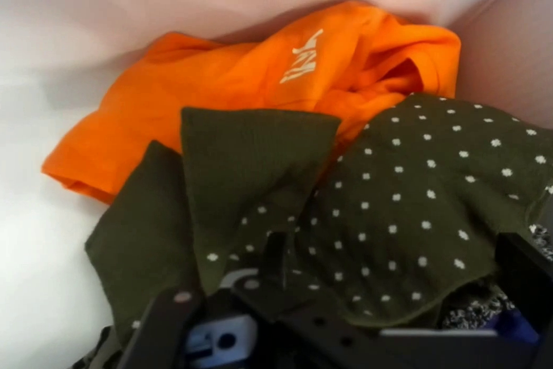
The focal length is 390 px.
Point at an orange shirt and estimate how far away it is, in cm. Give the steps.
Position in the image: (244, 79)
Edges: (65, 135), (460, 48)
Size in the image = sqrt((460 - 65)^2 + (135 - 48)^2) = 404 px
Actual size ≈ 22.3 cm
Distance = focal length * actual size / size in the image = 390 * 22.3 / 404 = 21.5 cm
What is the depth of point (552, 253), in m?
0.198
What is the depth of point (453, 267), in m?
0.155
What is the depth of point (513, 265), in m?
0.146
